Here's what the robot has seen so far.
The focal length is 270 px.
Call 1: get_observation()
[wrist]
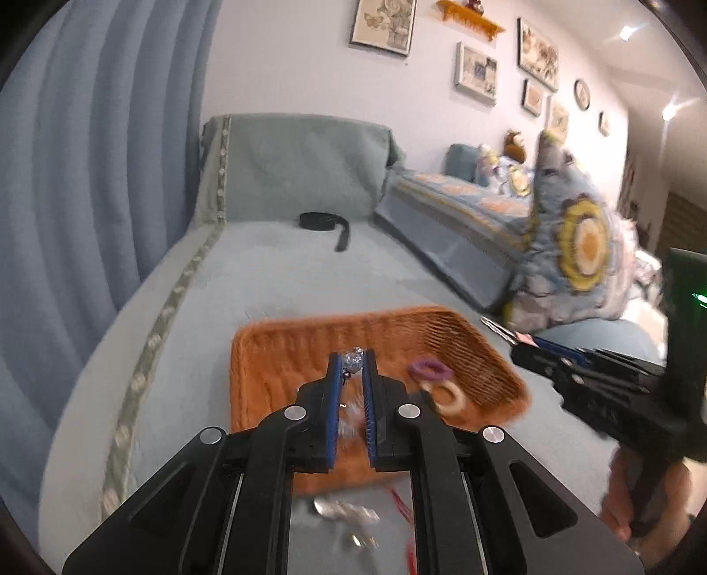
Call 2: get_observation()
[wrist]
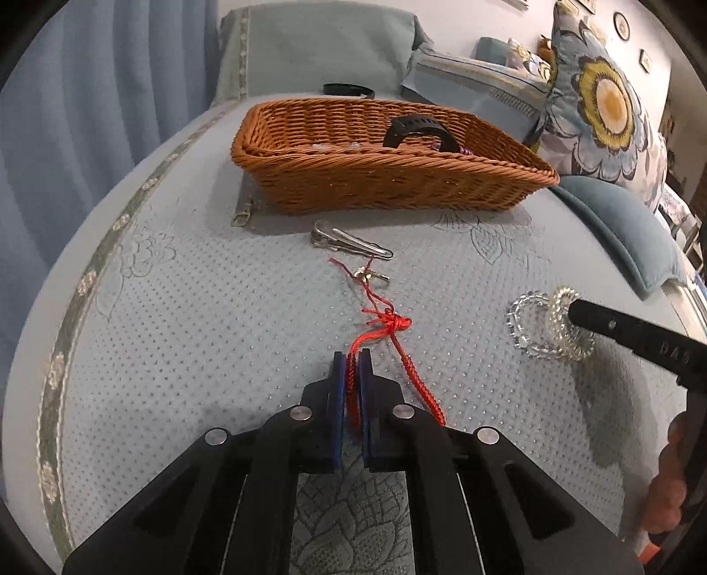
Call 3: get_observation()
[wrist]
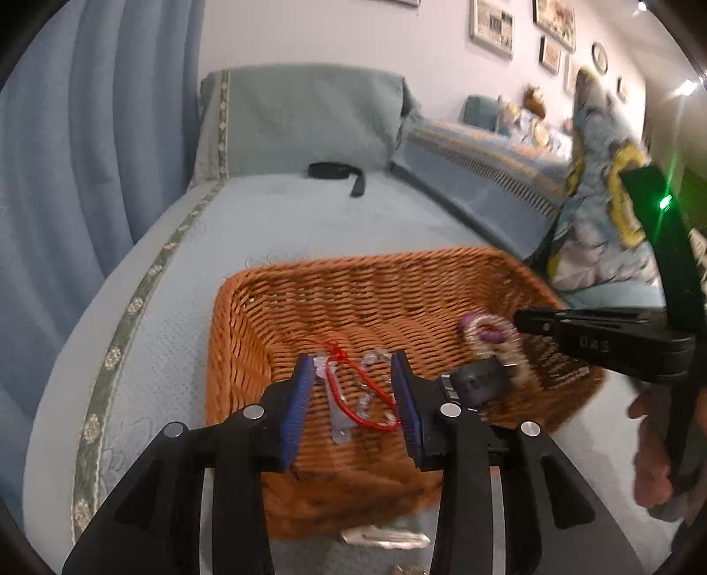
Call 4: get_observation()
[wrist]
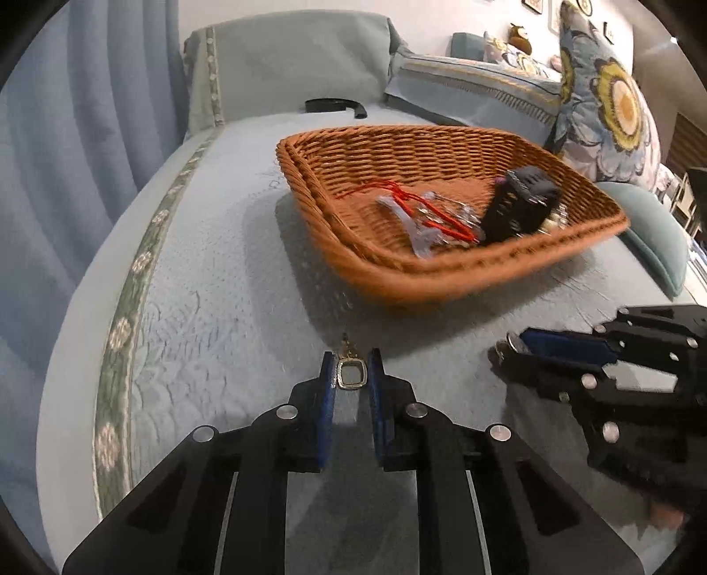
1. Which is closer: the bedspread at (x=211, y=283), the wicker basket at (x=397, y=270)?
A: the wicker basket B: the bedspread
A: the wicker basket
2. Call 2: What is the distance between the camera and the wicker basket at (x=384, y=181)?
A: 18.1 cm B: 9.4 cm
A: 18.1 cm
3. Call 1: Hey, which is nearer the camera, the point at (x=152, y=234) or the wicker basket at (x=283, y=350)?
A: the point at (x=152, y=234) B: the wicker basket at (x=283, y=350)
B: the wicker basket at (x=283, y=350)
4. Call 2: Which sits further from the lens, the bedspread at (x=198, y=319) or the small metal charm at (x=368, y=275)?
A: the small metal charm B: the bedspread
A: the small metal charm
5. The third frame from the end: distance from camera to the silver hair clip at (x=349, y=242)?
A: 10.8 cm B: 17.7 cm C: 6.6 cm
B: 17.7 cm
